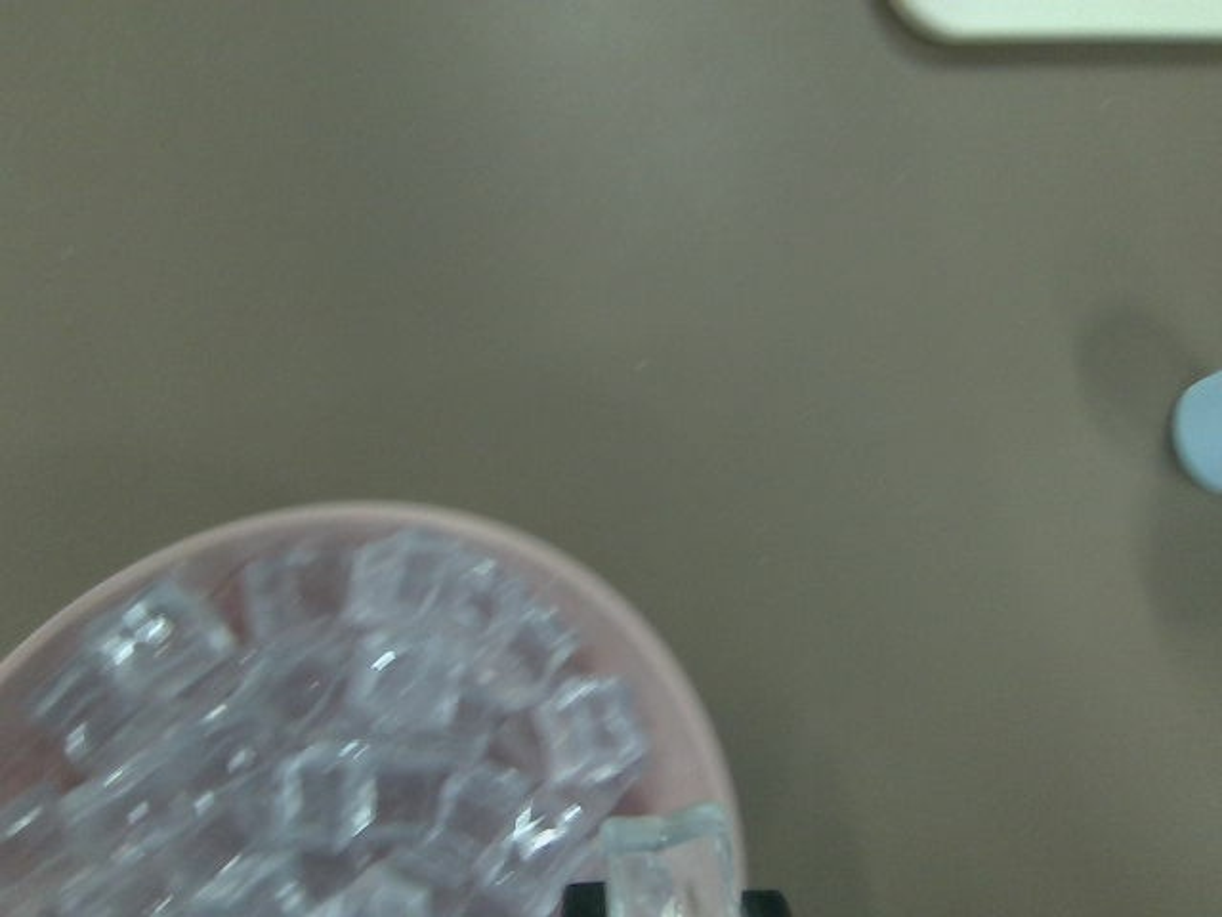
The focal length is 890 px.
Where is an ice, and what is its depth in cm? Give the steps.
Position in the image: (669, 864)
Edge pixels: (608, 871), (732, 859)
Size in the image = √((732 − 608)² + (871 − 859)²) = 125 px
Real size ≈ 2.1 cm
Distance = focal length × real size / size in the image = 890 × 2.1 / 125 = 15.0 cm
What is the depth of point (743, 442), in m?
0.37
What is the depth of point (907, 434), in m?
0.39
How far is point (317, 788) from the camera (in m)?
0.24
